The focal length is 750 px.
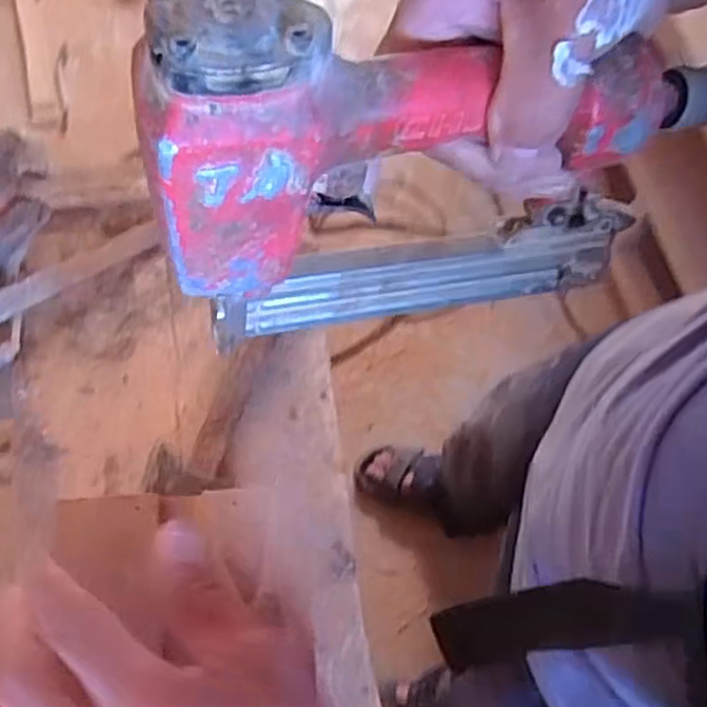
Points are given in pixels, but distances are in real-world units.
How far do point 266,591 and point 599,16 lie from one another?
9.78 inches

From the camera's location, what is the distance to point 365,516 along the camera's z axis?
141.2 cm

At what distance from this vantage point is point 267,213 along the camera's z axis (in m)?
0.281

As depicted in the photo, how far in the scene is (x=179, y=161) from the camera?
0.251 metres

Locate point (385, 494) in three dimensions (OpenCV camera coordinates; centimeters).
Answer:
(5.1, 27.3, 138.6)

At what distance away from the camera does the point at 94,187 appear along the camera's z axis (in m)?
0.781

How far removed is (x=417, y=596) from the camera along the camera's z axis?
1366mm

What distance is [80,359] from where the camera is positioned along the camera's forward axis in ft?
2.353

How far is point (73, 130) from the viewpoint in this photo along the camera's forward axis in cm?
163.9

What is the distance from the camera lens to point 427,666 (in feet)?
4.166

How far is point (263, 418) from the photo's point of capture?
2.343ft

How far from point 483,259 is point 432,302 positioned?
32mm

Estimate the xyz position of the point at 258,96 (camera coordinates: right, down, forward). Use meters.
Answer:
(-0.032, -0.078, 0.245)

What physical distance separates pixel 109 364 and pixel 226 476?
0.555ft

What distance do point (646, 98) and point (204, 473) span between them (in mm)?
479

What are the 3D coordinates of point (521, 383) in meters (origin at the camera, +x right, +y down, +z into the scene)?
(0.161, 0.036, 0.764)
